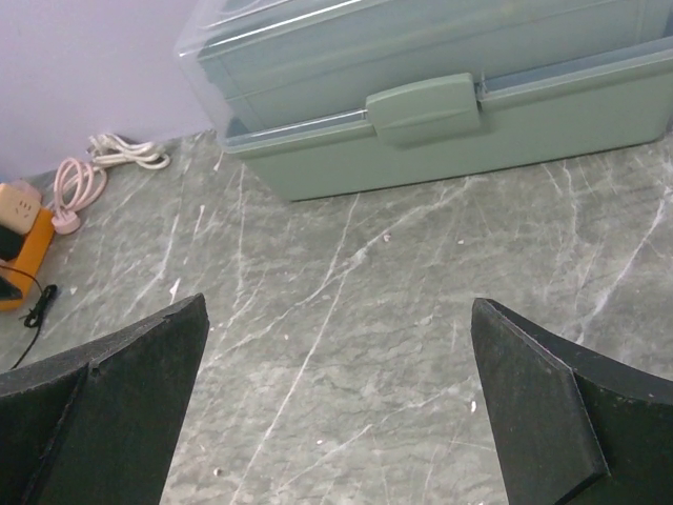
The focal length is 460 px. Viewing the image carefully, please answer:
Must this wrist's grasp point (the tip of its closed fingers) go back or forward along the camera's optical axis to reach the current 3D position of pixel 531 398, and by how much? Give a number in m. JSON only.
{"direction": "back", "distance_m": 0.053}

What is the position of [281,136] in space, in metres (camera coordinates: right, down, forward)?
(-0.053, -0.113, 0.446)

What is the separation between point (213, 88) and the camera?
0.417 metres

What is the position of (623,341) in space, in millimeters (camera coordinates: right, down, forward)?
(214, 66, 328)

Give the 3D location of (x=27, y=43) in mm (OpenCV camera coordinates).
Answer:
(-425, -288, 641)

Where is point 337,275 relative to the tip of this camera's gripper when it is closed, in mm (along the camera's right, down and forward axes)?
(0, 5, 316)

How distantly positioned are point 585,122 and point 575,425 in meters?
0.383

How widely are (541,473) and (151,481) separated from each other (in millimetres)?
91

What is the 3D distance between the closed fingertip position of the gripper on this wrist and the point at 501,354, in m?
0.053

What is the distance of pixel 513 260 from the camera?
39.8 centimetres

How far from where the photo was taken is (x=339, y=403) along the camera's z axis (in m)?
0.390

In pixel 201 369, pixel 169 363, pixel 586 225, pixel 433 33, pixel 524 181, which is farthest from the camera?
pixel 201 369

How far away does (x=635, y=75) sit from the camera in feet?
1.110

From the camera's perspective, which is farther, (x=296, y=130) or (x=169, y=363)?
(x=296, y=130)

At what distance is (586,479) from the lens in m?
0.073

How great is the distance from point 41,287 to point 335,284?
18.04 inches

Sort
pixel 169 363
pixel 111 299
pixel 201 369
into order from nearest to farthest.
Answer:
pixel 169 363
pixel 201 369
pixel 111 299

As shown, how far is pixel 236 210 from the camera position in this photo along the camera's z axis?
1.918 feet

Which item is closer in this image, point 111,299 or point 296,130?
point 296,130

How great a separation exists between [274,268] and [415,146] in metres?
0.199

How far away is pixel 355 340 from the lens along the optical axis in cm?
41.7

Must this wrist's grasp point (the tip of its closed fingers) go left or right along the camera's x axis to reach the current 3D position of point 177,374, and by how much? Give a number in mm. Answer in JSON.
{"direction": "left", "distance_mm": 45}

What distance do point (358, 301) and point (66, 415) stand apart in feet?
1.193

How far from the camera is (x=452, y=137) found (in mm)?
411

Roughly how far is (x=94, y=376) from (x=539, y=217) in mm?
402

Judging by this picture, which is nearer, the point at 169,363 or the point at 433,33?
the point at 169,363

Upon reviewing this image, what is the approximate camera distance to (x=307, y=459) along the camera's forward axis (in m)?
0.375
